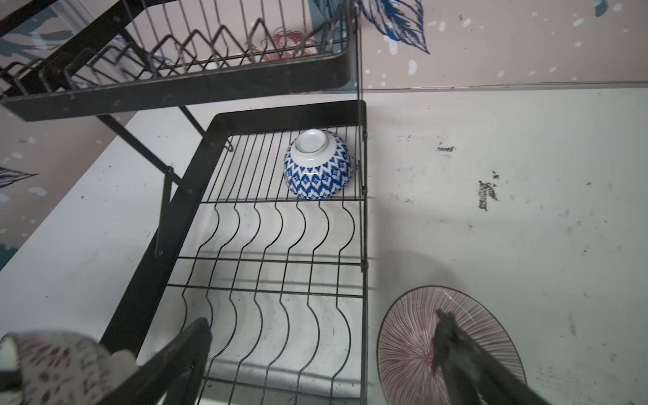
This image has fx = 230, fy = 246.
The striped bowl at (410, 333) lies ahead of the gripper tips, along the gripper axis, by 0.085 meters.
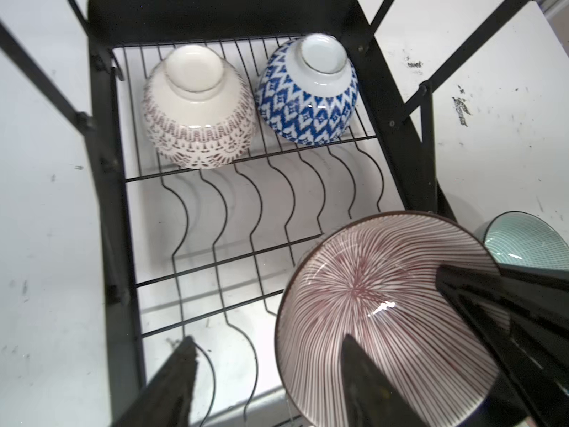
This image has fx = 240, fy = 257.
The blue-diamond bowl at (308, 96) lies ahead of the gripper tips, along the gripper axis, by 0.186 meters.
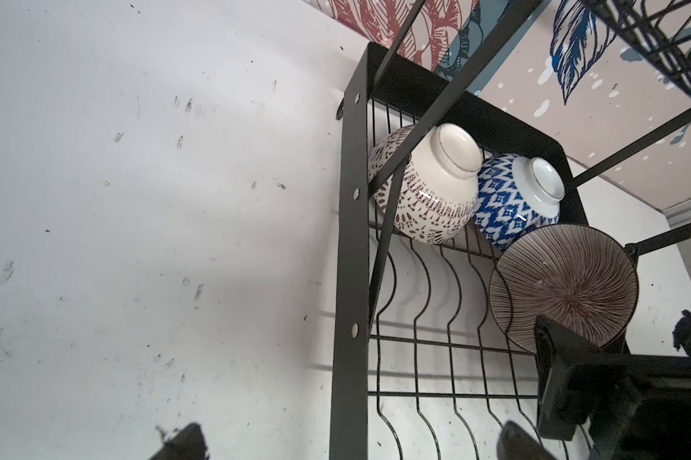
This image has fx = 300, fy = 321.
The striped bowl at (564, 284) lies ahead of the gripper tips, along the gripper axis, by 0.198 meters.
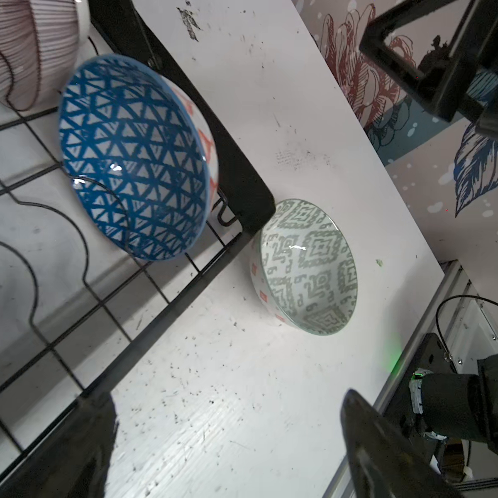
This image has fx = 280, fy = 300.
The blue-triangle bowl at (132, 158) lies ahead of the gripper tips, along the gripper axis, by 0.164 meters.
